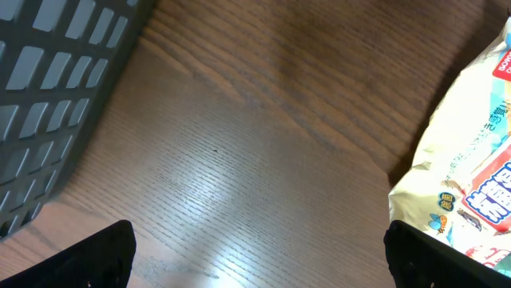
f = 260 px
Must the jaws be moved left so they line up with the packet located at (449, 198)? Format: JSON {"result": false}
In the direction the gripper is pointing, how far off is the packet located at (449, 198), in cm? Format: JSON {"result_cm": 11}
